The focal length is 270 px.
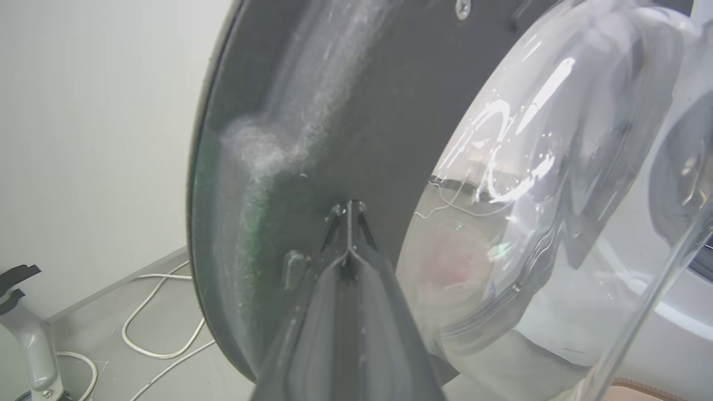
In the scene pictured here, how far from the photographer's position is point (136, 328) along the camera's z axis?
612 millimetres

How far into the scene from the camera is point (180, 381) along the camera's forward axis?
0.521m

